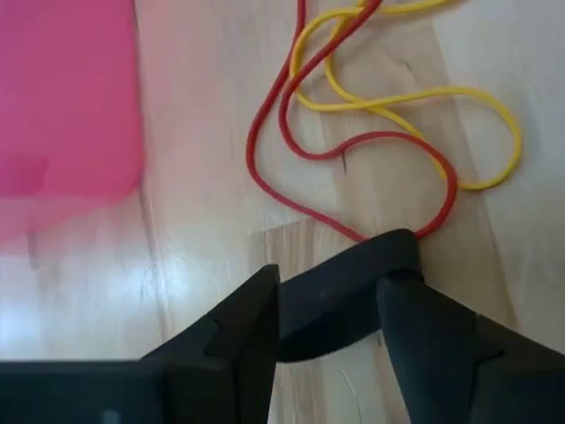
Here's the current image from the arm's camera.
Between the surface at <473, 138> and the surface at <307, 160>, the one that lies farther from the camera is the surface at <307, 160>.
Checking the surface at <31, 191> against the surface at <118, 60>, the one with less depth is the surface at <31, 191>.
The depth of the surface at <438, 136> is 0.11 metres.
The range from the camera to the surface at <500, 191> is 0.10 metres.
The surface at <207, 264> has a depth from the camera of 0.16 metres.
